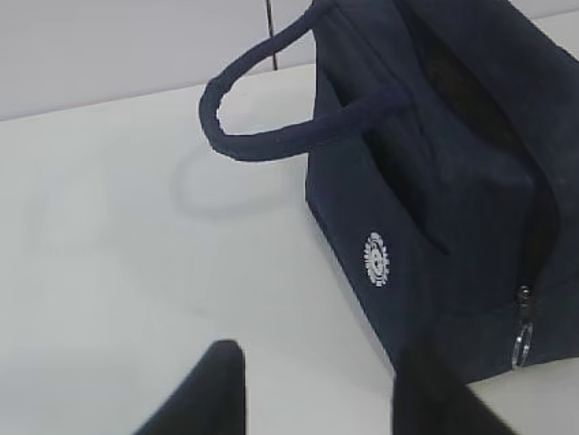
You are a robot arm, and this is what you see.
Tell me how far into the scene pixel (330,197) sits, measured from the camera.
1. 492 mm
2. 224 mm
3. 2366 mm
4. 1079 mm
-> 1
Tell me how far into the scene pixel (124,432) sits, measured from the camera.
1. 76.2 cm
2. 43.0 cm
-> 2
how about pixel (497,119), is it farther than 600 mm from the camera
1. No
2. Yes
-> 1
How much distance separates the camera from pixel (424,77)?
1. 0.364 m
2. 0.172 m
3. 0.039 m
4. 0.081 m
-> 1
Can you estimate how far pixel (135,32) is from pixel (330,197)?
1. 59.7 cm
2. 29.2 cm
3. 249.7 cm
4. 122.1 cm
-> 2
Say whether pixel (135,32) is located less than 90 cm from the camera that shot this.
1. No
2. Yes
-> 2
